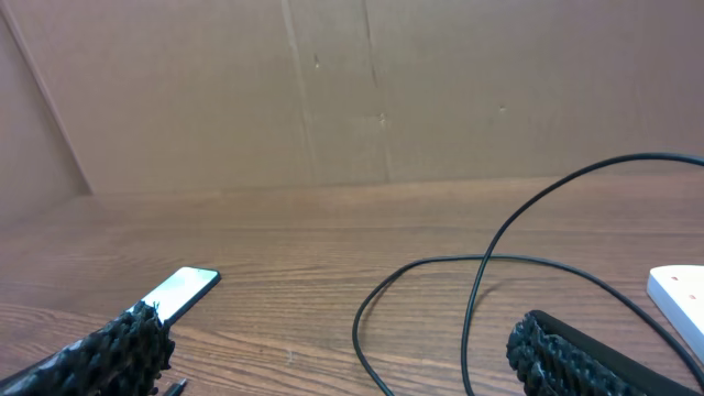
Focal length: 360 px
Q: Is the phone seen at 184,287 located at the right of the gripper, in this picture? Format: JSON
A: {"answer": false}
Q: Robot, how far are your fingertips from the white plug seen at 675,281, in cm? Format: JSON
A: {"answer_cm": 33.5}
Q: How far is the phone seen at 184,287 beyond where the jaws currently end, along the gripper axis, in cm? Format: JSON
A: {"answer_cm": 28.8}
